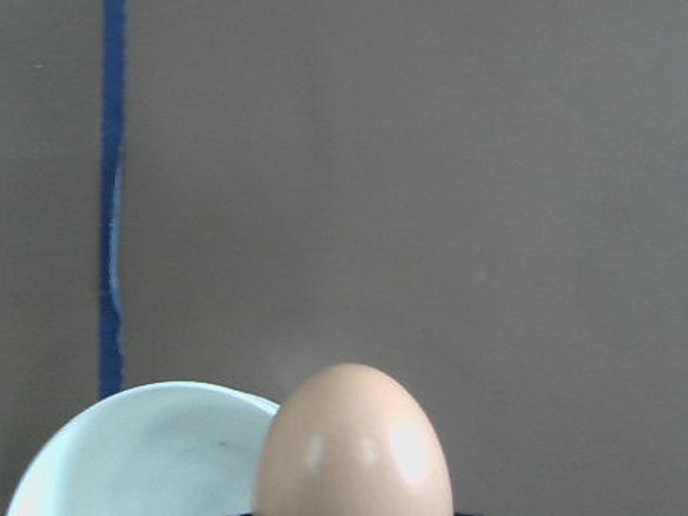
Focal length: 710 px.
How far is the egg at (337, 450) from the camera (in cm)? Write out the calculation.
Real size ≈ 3.9 cm
Endpoints: (262, 450), (442, 450)
Size in pixels = 442 − 262 = 180 px
Distance from the camera = focal length × real size ÷ size in pixels = 710 × 3.9 ÷ 180 = 15.4 cm
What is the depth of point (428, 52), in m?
0.269
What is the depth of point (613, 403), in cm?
24.7
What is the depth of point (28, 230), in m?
0.289
